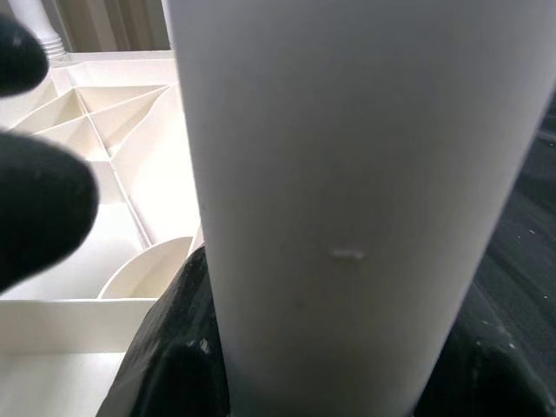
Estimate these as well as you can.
What's the distance to the point at (x=478, y=71) from the camera position? Report lengths in centimetres. -> About 4 cm.
The point at (x=458, y=179) — depth? Report lengths in centimetres. -> About 5 cm.
How far is the point at (x=249, y=403) from me, looking through this camera? Report lengths in centimetres. -> About 6 cm.
Determine the distance from the point at (x=249, y=403) to the point at (x=177, y=293). Report lengths in centimetres. -> About 2 cm.
Compute the depth of the point at (x=196, y=296) in camera coordinates. Report lengths in centimetres. -> About 6 cm.
Can you tell if the point at (x=177, y=293) is more than 4 cm away from the camera? (yes/no) -> Yes.
The point at (x=460, y=154) and the point at (x=237, y=356): distance? Report lengths in centimetres. -> About 5 cm.
